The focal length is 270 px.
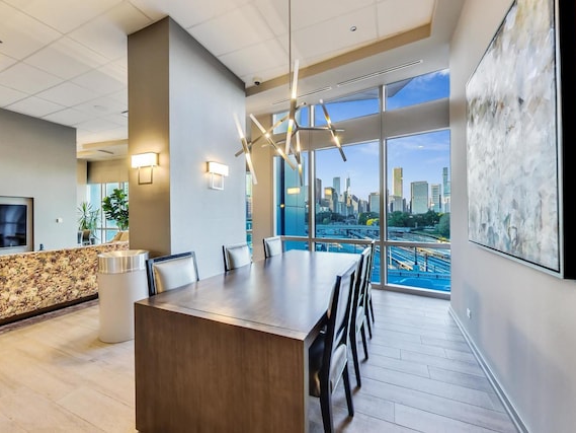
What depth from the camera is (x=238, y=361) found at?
1328 mm

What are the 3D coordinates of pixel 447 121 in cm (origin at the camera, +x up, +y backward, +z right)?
(146, -428, 243)

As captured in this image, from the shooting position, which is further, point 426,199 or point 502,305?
point 426,199

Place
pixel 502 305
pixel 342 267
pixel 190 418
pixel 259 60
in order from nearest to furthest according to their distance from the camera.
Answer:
1. pixel 190 418
2. pixel 502 305
3. pixel 342 267
4. pixel 259 60

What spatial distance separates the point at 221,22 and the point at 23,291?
13.1ft

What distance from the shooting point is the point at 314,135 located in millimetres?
5399

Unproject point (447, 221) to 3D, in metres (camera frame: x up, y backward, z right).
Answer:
(-0.08, -4.35, 2.48)

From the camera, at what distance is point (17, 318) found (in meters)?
3.14

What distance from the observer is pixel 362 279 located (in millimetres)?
2387

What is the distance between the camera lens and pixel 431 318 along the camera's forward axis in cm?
350

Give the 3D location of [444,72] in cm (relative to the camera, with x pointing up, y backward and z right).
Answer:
(221, -429, 239)

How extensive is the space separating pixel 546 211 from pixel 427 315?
259 centimetres

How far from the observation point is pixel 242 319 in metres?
1.41

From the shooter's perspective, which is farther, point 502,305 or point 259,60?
point 259,60

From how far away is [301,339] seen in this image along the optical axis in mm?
1215

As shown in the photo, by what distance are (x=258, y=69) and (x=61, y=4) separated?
2.40m

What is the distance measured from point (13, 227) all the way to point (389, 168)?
24.6 ft

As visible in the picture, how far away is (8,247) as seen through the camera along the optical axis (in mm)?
5223

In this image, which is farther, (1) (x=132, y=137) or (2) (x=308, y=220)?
(2) (x=308, y=220)

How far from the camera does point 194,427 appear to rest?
1.43 meters

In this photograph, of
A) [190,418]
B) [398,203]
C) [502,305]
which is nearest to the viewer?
[190,418]

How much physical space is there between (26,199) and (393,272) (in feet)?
24.8

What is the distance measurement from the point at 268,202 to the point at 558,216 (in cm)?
479
